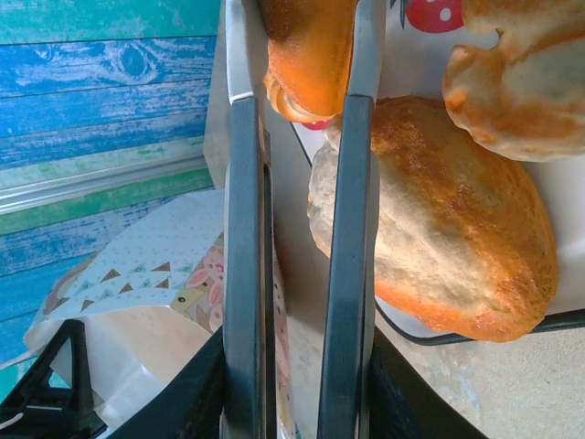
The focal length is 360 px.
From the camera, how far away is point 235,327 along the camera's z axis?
0.08 m

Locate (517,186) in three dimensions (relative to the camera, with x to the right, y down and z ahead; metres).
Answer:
(0.085, -0.012, 0.134)

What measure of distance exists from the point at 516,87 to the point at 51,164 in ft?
2.58

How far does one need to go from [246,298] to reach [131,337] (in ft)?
1.01

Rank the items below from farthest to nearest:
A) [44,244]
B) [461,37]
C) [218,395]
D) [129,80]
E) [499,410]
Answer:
[44,244], [129,80], [499,410], [461,37], [218,395]

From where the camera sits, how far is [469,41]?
153mm

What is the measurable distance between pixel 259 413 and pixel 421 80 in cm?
17.5

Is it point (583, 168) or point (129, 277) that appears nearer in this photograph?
point (583, 168)

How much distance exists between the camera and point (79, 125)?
0.60m

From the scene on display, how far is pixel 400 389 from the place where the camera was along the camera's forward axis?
64 mm

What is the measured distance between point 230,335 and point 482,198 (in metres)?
0.10

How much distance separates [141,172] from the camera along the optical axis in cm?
78.6

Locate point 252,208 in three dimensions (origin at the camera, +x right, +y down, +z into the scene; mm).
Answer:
(-9, -2, 82)

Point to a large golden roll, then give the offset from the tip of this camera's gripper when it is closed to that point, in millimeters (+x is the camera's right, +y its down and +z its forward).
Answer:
(439, 219), offset (53, -32, 37)

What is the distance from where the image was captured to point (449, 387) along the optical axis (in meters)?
0.24

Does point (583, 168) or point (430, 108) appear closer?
point (583, 168)

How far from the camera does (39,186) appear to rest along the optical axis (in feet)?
2.35

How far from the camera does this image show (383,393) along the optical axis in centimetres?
7.1
